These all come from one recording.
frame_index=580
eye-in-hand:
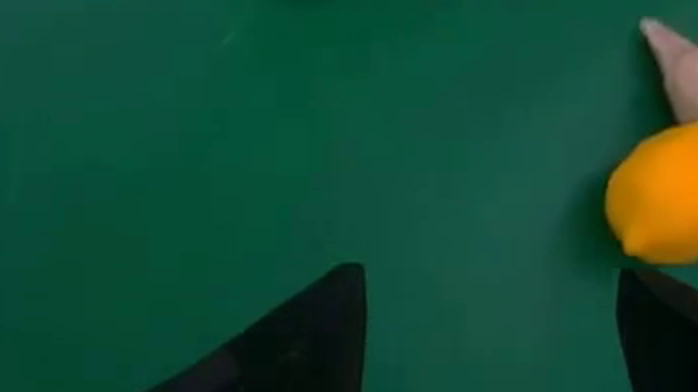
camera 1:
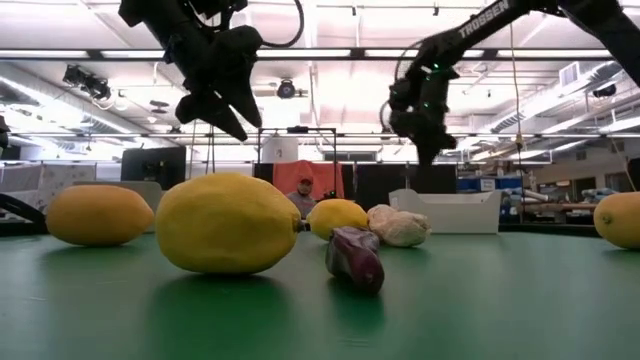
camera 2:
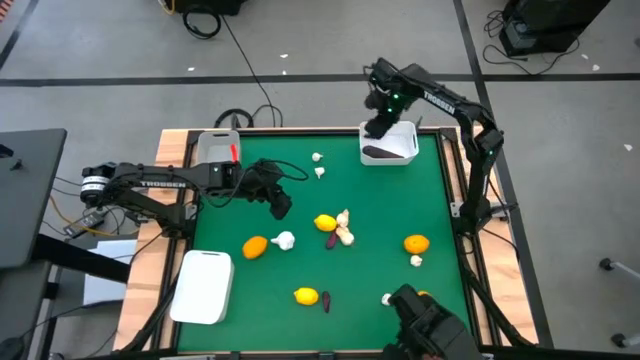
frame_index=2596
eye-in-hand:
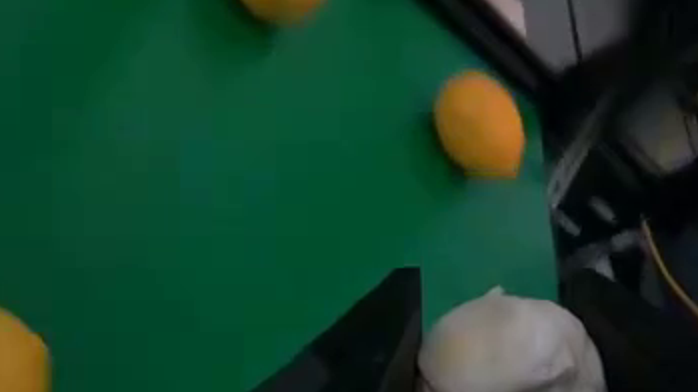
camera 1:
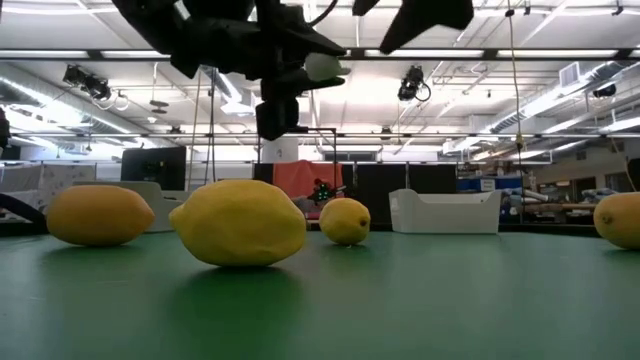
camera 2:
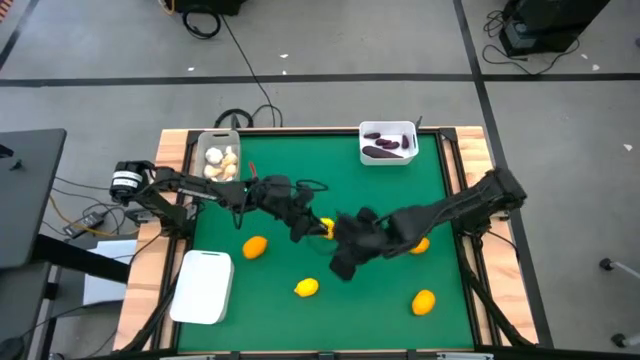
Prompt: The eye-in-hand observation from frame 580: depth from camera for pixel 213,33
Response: 0.277 meters

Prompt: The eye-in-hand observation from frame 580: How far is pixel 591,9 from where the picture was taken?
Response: 0.294 meters

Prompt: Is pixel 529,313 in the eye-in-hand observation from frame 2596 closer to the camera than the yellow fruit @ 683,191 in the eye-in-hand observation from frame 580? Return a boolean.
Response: true

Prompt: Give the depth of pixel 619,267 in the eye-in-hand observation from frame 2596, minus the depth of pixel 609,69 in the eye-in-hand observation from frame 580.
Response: 2.176 meters

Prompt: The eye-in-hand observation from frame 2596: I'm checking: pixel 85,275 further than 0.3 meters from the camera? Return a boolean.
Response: false

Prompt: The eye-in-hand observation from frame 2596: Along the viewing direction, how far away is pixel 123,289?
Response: 0.265 meters

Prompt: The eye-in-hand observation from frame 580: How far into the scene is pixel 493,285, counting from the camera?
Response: 0.256 meters

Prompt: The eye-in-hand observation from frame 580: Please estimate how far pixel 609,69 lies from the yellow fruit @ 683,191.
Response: 0.085 meters

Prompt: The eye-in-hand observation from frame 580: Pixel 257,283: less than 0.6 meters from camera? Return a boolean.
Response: true

